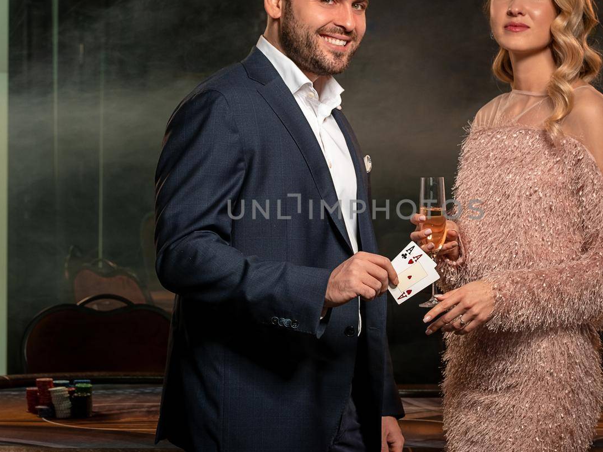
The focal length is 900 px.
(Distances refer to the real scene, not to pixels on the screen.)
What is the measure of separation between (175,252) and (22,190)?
3.92 meters

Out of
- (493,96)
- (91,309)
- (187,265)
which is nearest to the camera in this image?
(187,265)

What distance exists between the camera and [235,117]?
5.48 ft

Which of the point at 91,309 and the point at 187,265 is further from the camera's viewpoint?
the point at 91,309

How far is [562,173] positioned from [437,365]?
11.7 feet

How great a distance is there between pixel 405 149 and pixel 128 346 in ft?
7.30

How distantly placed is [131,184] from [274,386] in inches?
148

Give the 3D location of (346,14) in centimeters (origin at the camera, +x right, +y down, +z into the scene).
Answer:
(9, -43, 184)

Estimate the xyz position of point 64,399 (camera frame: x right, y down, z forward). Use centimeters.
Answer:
(-63, 46, 246)

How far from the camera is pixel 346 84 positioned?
17.2 feet

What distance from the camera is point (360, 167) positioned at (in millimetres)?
1963

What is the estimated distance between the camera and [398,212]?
5.26 metres

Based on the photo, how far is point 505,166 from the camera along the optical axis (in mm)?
1950

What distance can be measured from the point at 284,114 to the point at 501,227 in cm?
54

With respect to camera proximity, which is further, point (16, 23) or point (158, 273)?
point (16, 23)

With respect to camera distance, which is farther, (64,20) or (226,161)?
(64,20)

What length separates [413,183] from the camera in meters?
5.21

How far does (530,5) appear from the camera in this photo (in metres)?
2.00

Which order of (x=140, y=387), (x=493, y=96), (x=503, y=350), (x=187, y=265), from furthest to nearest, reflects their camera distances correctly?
(x=493, y=96) → (x=140, y=387) → (x=503, y=350) → (x=187, y=265)

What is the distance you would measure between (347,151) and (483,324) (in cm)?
47

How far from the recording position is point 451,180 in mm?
5173

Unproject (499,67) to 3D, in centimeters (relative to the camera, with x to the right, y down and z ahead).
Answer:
(49, -39, 221)

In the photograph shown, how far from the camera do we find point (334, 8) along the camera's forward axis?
1.83 meters
